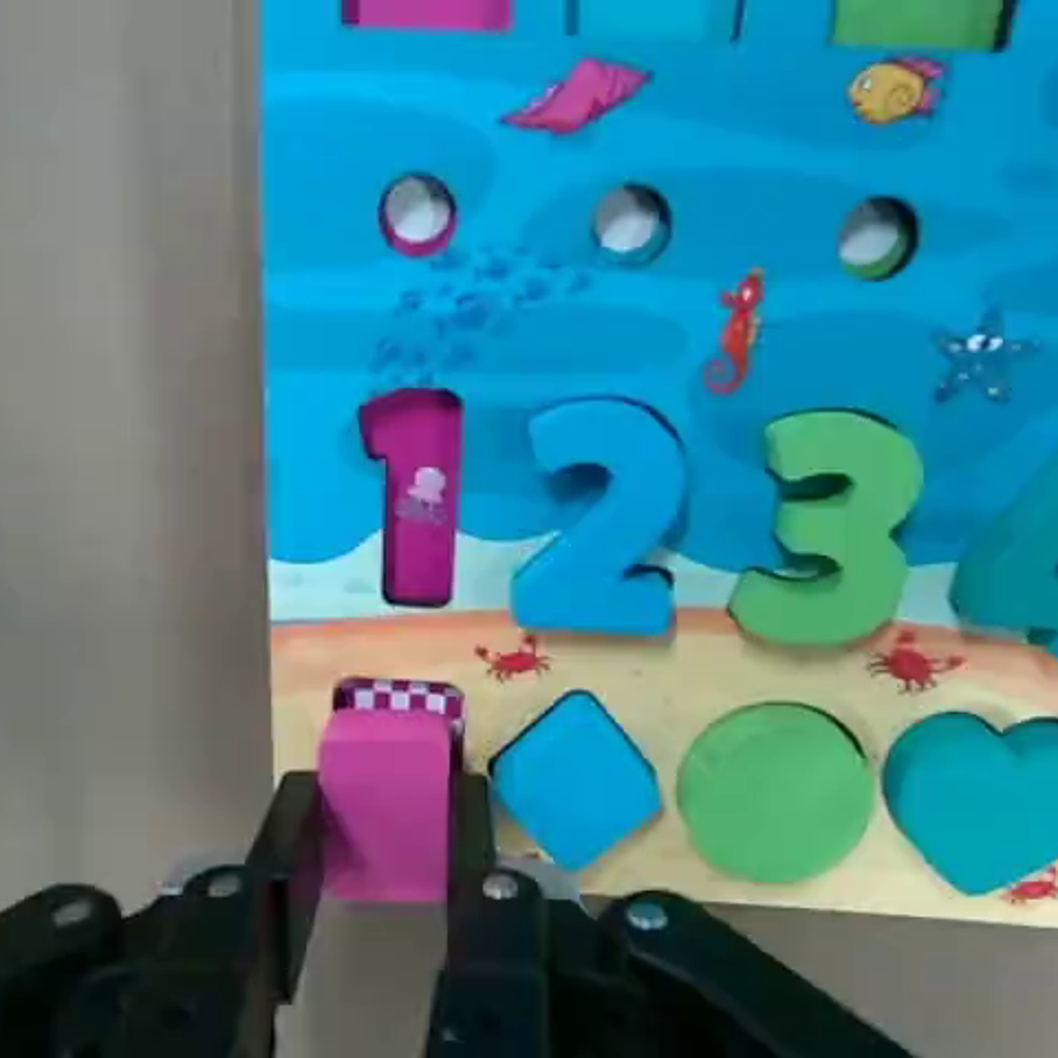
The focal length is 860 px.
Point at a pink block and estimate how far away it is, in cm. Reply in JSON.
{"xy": [382, 761], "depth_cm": 14.3}
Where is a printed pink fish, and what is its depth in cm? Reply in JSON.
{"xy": [598, 87], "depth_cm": 11.9}
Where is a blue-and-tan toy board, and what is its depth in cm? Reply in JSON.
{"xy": [702, 325], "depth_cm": 12.9}
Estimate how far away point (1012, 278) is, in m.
0.12
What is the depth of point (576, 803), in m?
0.15
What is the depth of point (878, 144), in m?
0.12
